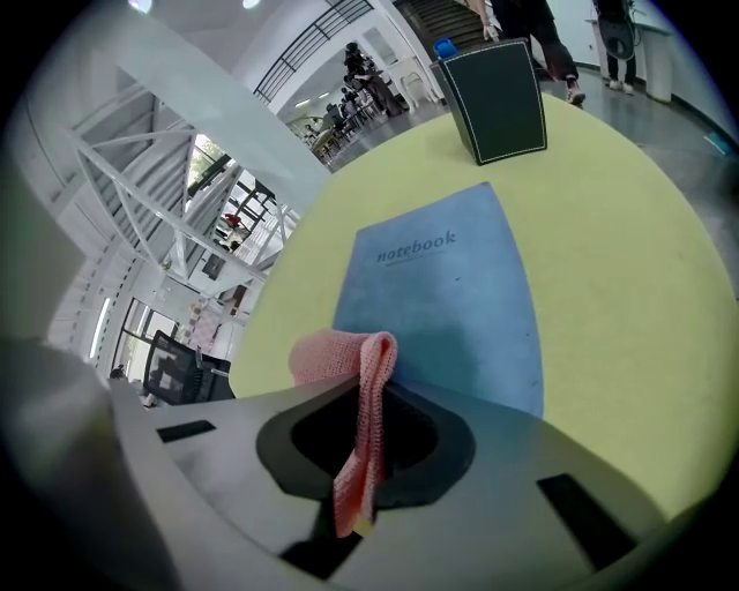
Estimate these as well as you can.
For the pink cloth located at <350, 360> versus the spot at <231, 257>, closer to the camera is the pink cloth located at <350, 360>.
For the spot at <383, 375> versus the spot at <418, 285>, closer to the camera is the spot at <383, 375>.
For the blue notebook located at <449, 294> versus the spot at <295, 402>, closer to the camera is the spot at <295, 402>.
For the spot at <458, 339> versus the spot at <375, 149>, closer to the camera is the spot at <458, 339>.
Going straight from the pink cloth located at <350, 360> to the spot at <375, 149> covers 18.7 in.
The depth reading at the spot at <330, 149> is 124.4 in.
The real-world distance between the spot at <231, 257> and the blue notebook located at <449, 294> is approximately 37.1 in.
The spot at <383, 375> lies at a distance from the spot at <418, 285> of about 2.5 in.
